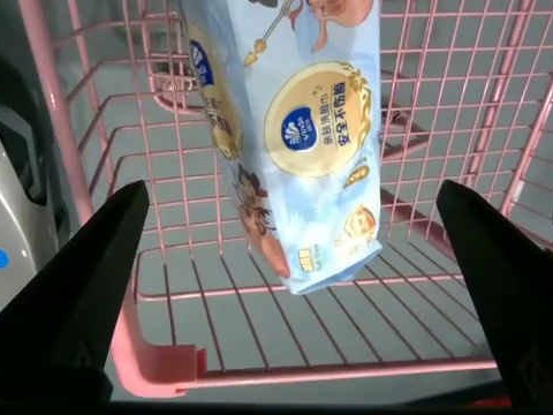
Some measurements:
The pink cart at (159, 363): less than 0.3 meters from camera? yes
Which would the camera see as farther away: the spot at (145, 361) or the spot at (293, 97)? spot at (145, 361)
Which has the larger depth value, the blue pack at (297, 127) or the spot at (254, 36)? blue pack at (297, 127)
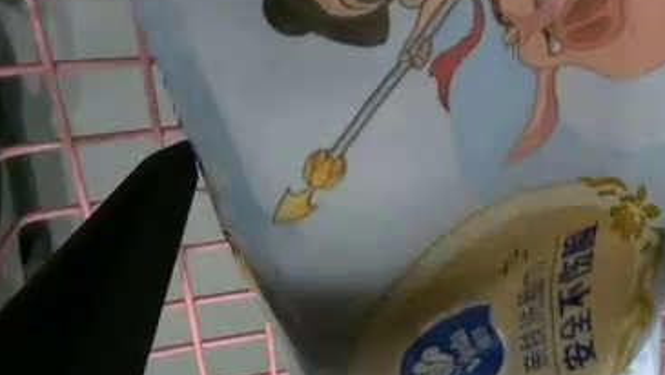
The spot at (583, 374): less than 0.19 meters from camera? yes
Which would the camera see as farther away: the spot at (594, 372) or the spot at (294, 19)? spot at (594, 372)
